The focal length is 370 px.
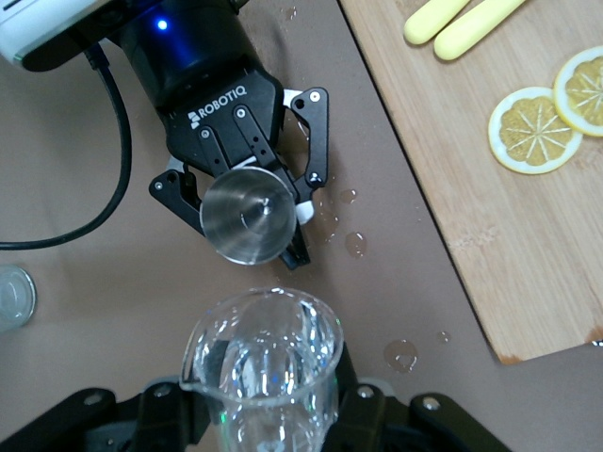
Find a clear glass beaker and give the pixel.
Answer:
[263, 363]

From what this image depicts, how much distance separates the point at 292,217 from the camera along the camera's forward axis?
6.72 inches

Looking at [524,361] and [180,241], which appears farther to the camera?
[180,241]

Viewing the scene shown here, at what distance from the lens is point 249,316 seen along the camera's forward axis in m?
0.16

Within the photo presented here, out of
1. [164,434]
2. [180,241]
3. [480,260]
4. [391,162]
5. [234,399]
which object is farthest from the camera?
[180,241]

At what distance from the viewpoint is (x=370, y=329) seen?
0.982ft

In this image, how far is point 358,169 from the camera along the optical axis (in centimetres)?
29.9

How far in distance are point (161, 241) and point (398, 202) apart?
223mm

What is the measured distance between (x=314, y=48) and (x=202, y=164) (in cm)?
17.2

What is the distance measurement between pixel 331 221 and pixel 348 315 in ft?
0.26

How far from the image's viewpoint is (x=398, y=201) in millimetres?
291

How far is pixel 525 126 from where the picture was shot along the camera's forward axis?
248 millimetres

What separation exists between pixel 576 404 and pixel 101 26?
1.220 feet

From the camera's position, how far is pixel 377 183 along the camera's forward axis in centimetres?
29.5

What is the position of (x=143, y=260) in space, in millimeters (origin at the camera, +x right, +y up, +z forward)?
(-157, -32, 356)

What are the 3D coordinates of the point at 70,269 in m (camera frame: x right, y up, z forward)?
(-0.246, -0.044, 0.380)

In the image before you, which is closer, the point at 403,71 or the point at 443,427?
the point at 443,427

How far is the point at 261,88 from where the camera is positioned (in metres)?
0.19
